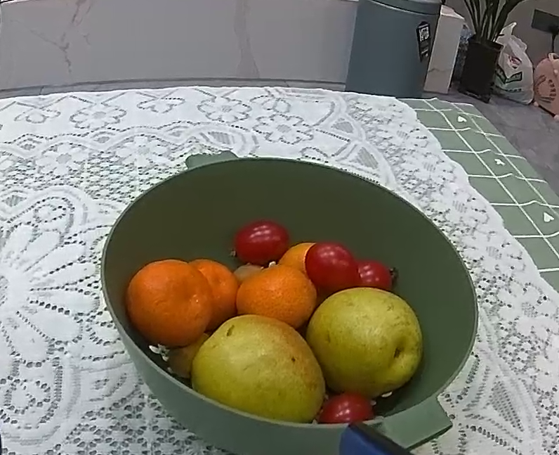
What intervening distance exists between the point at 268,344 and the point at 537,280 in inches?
11.20

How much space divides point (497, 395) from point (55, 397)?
278mm

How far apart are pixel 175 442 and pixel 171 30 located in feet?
4.843

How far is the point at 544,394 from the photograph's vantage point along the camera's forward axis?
1.048ft

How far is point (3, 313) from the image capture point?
30.9cm

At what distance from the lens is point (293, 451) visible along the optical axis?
211 millimetres

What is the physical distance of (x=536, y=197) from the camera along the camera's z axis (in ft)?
1.727

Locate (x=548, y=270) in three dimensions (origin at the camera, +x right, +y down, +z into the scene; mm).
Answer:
(243, 29, 427)

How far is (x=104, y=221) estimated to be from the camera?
1.296ft

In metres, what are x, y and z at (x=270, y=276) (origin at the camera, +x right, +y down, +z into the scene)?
(-0.005, 0.028, 0.297)

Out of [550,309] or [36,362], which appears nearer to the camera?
[36,362]

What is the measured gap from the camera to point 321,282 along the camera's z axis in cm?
30.2

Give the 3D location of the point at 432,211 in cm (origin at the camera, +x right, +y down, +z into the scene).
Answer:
(14.0, -1.7, 46.9)

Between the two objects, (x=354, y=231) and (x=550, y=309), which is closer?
(x=354, y=231)

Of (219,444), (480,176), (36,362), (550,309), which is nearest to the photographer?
(219,444)

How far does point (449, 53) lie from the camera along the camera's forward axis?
1.734 meters

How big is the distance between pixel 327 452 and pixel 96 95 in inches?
19.74

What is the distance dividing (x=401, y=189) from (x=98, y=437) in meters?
0.347

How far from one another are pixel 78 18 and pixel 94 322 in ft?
4.564

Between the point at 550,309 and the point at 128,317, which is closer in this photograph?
the point at 128,317

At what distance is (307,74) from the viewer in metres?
1.704

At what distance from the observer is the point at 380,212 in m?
0.331

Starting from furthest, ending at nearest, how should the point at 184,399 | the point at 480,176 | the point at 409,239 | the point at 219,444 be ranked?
the point at 480,176 → the point at 409,239 → the point at 219,444 → the point at 184,399
